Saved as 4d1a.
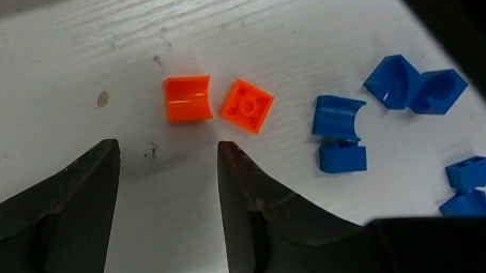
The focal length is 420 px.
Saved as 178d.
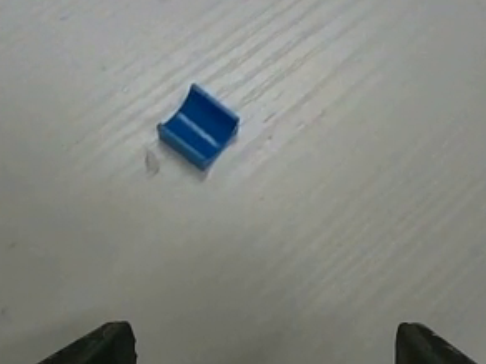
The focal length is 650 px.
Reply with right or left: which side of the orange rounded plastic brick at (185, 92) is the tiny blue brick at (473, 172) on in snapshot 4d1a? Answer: Right
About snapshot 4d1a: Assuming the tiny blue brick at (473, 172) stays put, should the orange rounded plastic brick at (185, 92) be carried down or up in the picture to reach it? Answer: Down
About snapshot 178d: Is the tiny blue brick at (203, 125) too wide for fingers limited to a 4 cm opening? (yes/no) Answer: No
